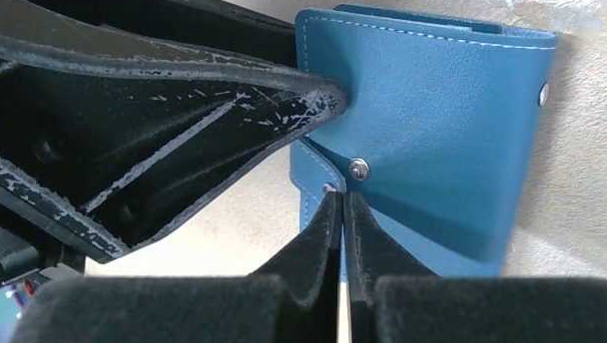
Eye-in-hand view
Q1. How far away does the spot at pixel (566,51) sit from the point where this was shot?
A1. 11.1 cm, roughly.

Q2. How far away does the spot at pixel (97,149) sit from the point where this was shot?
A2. 12.0 cm, roughly.

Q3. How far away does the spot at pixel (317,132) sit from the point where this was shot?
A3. 15.2 cm, roughly.

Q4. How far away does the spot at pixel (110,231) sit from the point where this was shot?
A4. 12.5 cm, roughly.

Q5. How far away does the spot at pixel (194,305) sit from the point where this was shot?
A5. 3.4 cm, roughly.

